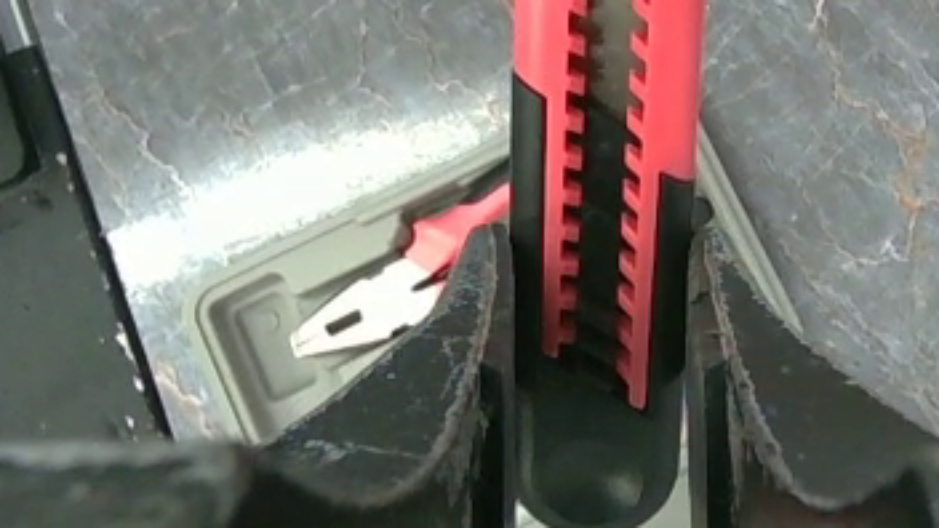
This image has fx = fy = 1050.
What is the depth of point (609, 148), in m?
0.133
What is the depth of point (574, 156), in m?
0.130
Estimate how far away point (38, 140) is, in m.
0.413
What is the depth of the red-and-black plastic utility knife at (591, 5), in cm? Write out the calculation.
Actual span ≈ 2.3 cm
Opposite edges: (516, 1), (702, 11)
Apparent span = √((702 - 516)² + (11 - 1)²) = 186 px
Distance = focal length × actual span / apparent span = 1050 × 2.3 / 186 = 13.0 cm
